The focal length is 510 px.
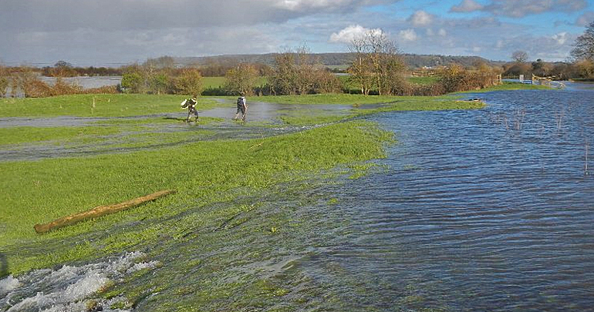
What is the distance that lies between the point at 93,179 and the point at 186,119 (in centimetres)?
2474

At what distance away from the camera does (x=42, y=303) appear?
28.2 feet

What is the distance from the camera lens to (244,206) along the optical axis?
44.0 ft

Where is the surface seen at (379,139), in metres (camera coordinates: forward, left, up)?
(24.17, -3.91, 0.80)

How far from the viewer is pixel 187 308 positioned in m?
7.50

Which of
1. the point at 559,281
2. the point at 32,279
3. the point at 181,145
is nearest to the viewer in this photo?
the point at 559,281

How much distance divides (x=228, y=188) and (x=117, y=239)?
4.49m

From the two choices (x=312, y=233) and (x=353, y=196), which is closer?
(x=312, y=233)

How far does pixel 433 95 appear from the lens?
251 feet

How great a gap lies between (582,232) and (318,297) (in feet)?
18.0

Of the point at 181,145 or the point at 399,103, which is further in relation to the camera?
the point at 399,103

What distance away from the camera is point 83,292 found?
28.7 feet

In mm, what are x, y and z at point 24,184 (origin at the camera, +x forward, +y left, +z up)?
(18188, 9672, -1012)

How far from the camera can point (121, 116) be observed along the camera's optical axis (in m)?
48.3

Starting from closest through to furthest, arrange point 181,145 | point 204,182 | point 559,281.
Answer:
point 559,281, point 204,182, point 181,145

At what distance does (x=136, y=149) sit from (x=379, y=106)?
112 ft

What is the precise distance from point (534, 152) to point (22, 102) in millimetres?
58288

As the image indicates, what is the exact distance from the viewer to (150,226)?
1269cm

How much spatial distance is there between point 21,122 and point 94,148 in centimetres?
2065

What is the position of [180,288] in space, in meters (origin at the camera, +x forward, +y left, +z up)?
(8.33, 1.90, -2.15)

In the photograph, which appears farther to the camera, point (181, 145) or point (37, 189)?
point (181, 145)

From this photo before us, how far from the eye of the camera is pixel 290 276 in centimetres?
825

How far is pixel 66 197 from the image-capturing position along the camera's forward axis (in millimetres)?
16391
